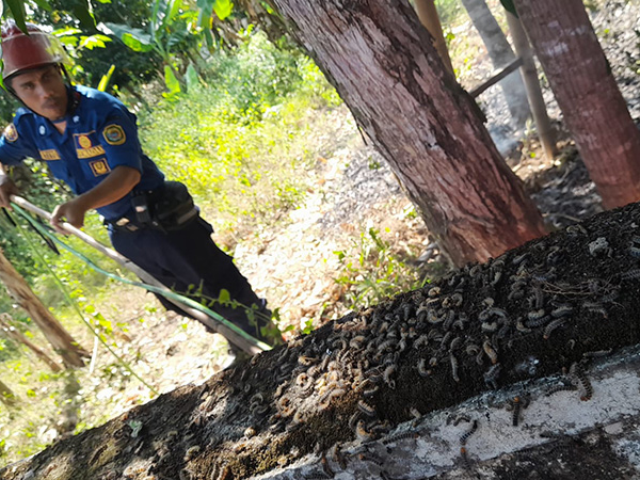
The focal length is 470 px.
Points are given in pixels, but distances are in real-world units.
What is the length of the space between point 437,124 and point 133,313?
5190 mm

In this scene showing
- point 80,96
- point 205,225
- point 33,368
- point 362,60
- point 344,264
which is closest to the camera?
point 362,60

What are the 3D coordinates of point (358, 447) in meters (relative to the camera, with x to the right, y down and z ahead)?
(0.10, 0.53, 1.19)

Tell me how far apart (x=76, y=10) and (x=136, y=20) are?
13157mm

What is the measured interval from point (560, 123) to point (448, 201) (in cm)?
244

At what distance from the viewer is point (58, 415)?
463 cm

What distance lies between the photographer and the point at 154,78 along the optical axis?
581 inches

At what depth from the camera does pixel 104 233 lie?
24.3 ft

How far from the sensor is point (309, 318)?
13.5 feet

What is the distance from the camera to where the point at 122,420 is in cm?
188

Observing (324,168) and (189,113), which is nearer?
(324,168)

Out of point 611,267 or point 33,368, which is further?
point 33,368

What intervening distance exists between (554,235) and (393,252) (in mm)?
2711

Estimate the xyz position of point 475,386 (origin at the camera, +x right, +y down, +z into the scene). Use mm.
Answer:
(376, 356, 1140)

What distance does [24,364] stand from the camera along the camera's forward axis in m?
5.77

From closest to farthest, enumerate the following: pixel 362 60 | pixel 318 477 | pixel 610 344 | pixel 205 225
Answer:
pixel 610 344 → pixel 318 477 → pixel 362 60 → pixel 205 225

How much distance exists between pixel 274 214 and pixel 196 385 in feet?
14.5

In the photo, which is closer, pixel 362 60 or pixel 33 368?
pixel 362 60

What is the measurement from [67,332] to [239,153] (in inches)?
131

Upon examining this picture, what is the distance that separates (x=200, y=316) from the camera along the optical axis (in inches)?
105

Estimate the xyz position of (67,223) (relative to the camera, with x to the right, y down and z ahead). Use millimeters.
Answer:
(-1666, -109, 3073)

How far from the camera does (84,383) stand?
5.08m

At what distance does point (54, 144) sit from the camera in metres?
3.18
